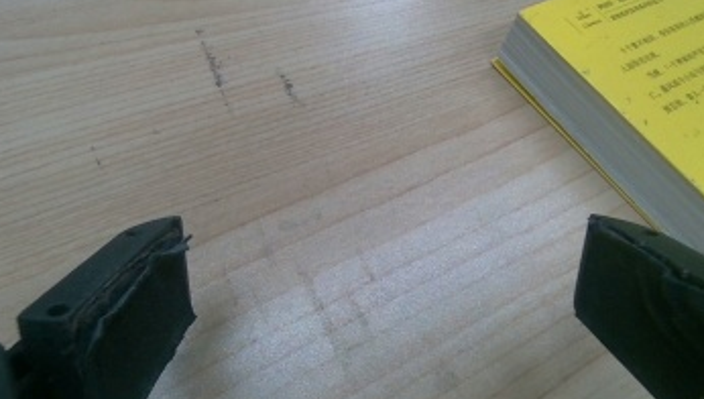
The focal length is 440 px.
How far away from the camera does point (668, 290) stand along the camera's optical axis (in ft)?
0.228

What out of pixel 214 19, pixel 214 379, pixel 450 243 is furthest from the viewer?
pixel 214 19

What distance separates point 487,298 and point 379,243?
32 mm

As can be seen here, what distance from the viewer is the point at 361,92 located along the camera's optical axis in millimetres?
150

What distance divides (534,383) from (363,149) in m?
0.079

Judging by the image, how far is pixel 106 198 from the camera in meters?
0.122

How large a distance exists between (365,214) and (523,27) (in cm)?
7.9

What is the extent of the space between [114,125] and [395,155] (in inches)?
3.47

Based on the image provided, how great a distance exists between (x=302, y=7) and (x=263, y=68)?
0.115 feet

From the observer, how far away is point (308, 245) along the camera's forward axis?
121mm

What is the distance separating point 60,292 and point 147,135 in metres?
0.084

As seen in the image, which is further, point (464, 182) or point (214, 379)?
point (464, 182)

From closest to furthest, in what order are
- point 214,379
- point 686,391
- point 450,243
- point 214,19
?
point 686,391 → point 214,379 → point 450,243 → point 214,19

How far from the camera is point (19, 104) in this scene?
135 mm

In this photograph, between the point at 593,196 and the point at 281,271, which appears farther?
the point at 593,196

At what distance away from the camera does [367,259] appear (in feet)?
0.395

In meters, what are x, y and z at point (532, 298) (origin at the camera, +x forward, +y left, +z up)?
(0.119, -0.048, -0.026)

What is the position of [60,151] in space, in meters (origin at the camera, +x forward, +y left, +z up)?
(0.128, 0.088, 0.014)

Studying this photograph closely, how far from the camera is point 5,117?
0.132m

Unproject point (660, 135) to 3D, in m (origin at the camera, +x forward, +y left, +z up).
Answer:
(0.124, -0.085, 0.018)

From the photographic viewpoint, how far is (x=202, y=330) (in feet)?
0.351

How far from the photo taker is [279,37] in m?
0.159

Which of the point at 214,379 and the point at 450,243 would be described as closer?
the point at 214,379
